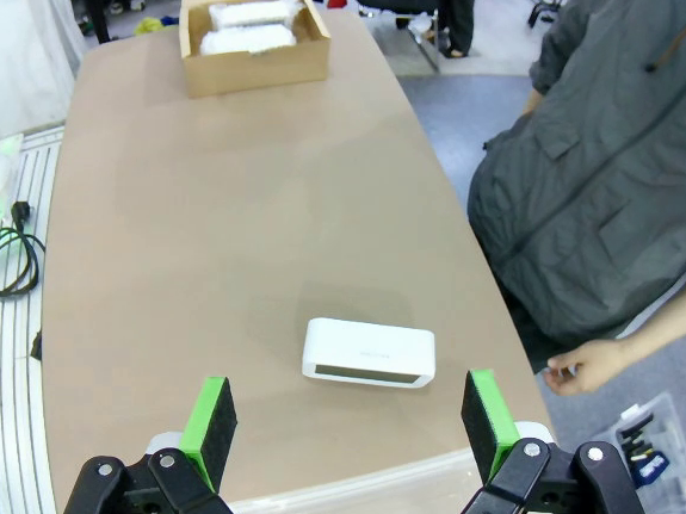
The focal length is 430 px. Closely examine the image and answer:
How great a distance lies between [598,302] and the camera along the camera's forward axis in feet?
1.781

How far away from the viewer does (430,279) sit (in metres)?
0.552

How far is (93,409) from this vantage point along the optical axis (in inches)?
16.68

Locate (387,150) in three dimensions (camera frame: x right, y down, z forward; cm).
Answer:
(6.8, -16.4, 65.5)

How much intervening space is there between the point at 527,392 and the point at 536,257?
21.2cm

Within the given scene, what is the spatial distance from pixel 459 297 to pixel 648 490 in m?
1.529

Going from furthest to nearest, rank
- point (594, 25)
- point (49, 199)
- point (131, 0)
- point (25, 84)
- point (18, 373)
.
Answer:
point (131, 0)
point (25, 84)
point (49, 199)
point (18, 373)
point (594, 25)

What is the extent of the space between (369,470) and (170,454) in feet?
1.271

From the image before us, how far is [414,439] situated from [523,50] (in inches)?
110.45

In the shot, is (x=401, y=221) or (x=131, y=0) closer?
(x=401, y=221)

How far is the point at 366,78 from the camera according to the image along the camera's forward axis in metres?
0.741

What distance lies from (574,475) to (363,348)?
0.344m

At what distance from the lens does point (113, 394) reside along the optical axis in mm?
437

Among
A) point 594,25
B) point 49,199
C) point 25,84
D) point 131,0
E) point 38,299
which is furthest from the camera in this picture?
point 131,0

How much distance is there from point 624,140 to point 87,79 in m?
0.896

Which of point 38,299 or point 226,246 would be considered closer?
point 226,246

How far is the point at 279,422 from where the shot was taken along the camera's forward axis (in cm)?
44.7

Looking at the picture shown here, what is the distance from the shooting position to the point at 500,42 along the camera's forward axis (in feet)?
8.187

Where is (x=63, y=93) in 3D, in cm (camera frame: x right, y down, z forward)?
(-129.2, -76.1, 162.3)

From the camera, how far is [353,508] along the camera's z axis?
0.407 meters

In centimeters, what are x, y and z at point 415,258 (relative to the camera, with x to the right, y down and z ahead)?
(9.5, 0.2, 56.5)

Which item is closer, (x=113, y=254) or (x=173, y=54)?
(x=113, y=254)

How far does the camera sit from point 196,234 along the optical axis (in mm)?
551
